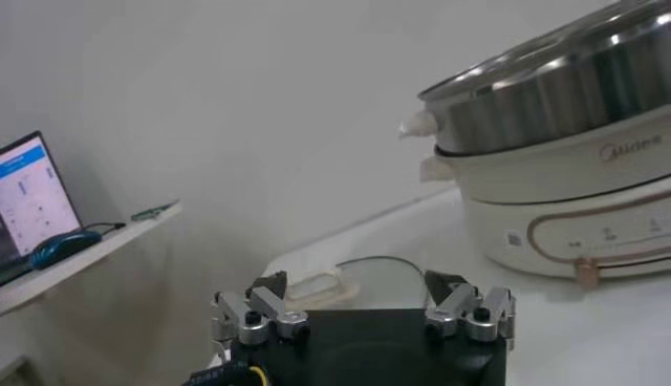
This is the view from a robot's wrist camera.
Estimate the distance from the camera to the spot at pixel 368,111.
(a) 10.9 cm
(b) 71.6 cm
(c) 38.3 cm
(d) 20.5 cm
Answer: (b)
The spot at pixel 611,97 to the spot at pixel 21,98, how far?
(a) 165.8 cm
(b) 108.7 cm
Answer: (b)
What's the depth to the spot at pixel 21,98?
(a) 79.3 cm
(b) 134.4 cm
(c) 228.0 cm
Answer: (a)
